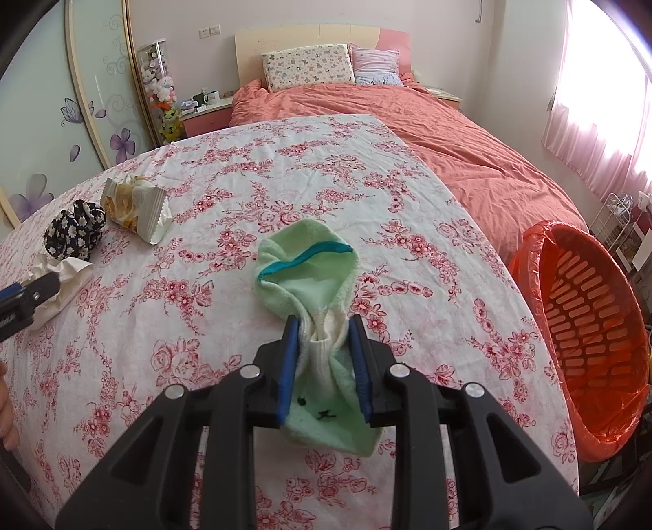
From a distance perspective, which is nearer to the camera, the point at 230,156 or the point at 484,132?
the point at 230,156

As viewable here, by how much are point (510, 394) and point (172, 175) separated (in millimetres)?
364

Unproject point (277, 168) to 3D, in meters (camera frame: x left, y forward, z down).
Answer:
(0.046, 0.230, -0.096)

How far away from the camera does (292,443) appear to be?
3.55 inches

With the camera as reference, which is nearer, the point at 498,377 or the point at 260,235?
the point at 498,377

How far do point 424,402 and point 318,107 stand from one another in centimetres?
142.3

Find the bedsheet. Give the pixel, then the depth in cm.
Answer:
[326, 171], 22.5 cm

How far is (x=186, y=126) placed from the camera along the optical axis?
1456 mm

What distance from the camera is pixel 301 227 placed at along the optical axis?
0.148 m

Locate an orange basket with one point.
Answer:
(586,325)

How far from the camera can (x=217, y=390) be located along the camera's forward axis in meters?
0.065

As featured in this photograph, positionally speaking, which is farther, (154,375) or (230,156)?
(230,156)

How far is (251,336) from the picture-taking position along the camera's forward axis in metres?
0.126

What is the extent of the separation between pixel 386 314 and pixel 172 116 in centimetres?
218.9

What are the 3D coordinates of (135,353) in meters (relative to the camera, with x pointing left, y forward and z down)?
(0.115, 0.114, 0.053)

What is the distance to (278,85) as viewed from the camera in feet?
4.721

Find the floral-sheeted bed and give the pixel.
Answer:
(244, 171)

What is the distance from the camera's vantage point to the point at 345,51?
1415mm

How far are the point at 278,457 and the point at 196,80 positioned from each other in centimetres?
235.5

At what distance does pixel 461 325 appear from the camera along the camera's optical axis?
0.415 feet

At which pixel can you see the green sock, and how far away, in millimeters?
(309, 277), 134 millimeters
